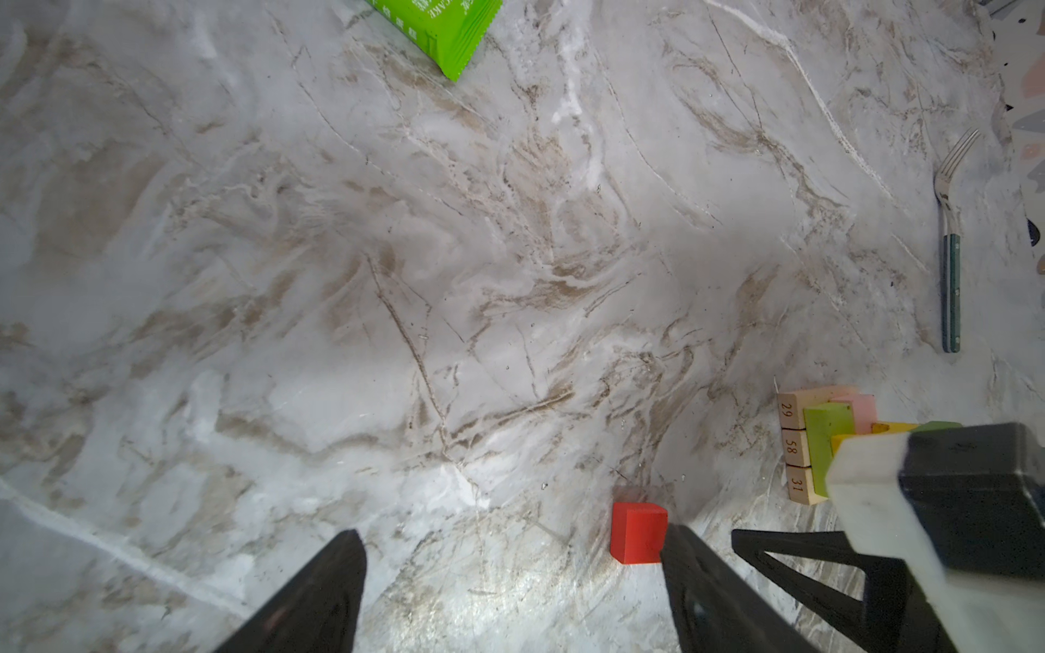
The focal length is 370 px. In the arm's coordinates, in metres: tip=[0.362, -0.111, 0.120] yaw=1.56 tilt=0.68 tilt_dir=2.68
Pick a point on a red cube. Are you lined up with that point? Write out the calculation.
Red cube: pixel (640, 520)
Going straight down, the gripper lands at: (443, 472)
Gap right in the image ≈ 0.114 m
Gap up in the image ≈ -0.031 m
Image right, in the arm's axes = (cos(yaw), sin(yaw)) = (cos(1.56), sin(1.56)) = (0.011, 1.000)
Image up, in the arm's axes = (-sin(yaw), cos(yaw)) = (-1.000, 0.011)
Move = gap right × image right + gap up × image up = 0.114 × (0.011, 1.000) + (-0.031) × (-1.000, 0.011) = (0.032, 0.114) m
Goal = tip + move = (0.362, -0.111) + (0.032, 0.114) = (0.394, 0.003) m
Distance to move = √(0.032² + 0.114²) = 0.118 m
Lined up (within 0.02 m)? 0.118 ≥ 0.02, so no
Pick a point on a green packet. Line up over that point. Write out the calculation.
Green packet: pixel (444, 25)
Going straight down, the gripper lands at: (443, 472)
Gap right in the image ≈ -0.008 m
Gap up in the image ≈ 0.229 m
Image right, in the arm's axes = (cos(yaw), sin(yaw)) = (cos(1.56), sin(1.56)) = (0.011, 1.000)
Image up, in the arm's axes = (-sin(yaw), cos(yaw)) = (-1.000, 0.011)
Move = gap right × image right + gap up × image up = -0.008 × (0.011, 1.000) + 0.229 × (-1.000, 0.011) = (-0.229, -0.005) m
Goal = tip + move = (0.362, -0.111) + (-0.229, -0.005) = (0.133, -0.116) m
Distance to move = √((-0.229)² + (-0.005)²) = 0.229 m
Lined up already (within 0.02 m)? 0.229 ≥ 0.02, so no
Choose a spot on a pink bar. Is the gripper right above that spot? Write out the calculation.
Pink bar: pixel (865, 413)
Going straight down, the gripper lands at: (443, 472)
Gap right in the image ≈ 0.309 m
Gap up in the image ≈ 0.025 m
Image right, in the arm's axes = (cos(yaw), sin(yaw)) = (cos(1.56), sin(1.56)) = (0.011, 1.000)
Image up, in the arm's axes = (-sin(yaw), cos(yaw)) = (-1.000, 0.011)
Move = gap right × image right + gap up × image up = 0.309 × (0.011, 1.000) + 0.025 × (-1.000, 0.011) = (-0.022, 0.309) m
Goal = tip + move = (0.362, -0.111) + (-0.022, 0.309) = (0.340, 0.198) m
Distance to move = √((-0.022)² + 0.309²) = 0.310 m
Lined up (within 0.02 m)? 0.310 ≥ 0.02, so no
